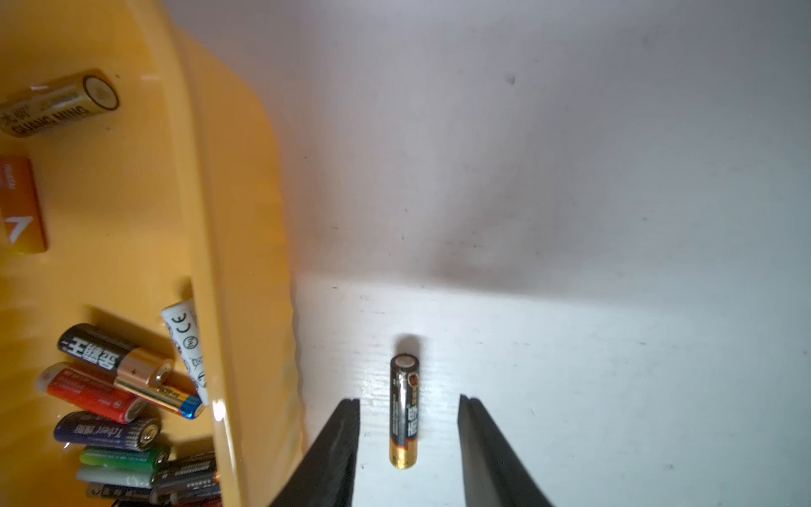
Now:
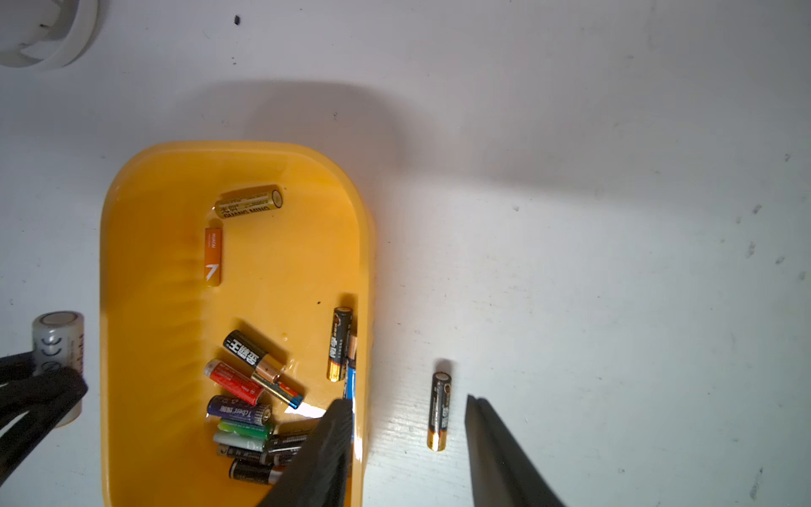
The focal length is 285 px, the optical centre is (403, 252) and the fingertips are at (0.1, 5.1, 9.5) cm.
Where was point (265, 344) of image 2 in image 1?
[135, 334]
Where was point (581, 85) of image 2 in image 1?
out of view
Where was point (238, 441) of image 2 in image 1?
[114, 477]
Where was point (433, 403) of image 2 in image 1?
[394, 403]
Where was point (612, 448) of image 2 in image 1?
[658, 437]
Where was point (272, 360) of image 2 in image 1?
[146, 355]
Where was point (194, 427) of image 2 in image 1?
[46, 465]
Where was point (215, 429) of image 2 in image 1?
[78, 463]
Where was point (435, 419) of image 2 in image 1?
[398, 425]
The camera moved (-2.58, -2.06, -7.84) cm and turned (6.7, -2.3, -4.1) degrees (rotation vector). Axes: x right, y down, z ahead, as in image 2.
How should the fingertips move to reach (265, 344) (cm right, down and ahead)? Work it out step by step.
Match in image 1: (135, 334)
Lens distortion: small
Without the rotation = (135, 334) rotated by (-6.7, 2.3, 4.1) degrees = (140, 348)
Parallax in x = 140 - 265 = -125 px
Pixels from centre = 140 - 403 = -263 px
Depth = (focal length * move right - pixels from centre * move ahead) / parallax = (285 * (-2.58) - (-263) * (-7.84)) / (-125) = (-735.3 - 2061.92) / (-125) = -2797.22 / (-125) = 22.4 cm
Right of the camera ≈ -10.9 cm
Down from the camera ≈ 6.8 cm
From the fingertips = (right, down, depth) - fingertips = (-10.9, 6.8, 22.4) - (0.1, 5.1, 9.5) = (-11.0, 1.7, 12.9) cm
Between the fingers? no
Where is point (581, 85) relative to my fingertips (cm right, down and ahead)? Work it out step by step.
Match in image 1: out of view, so can't triangulate
Depth ≈ 19.3 cm
Right of the camera ≈ 12.1 cm
Down from the camera ≈ -10.6 cm
From the fingertips = (right, down, depth) - fingertips = (12.1, -10.6, 19.3) - (0.1, 5.1, 9.5) = (12.0, -15.7, 9.8) cm
Between the fingers? no
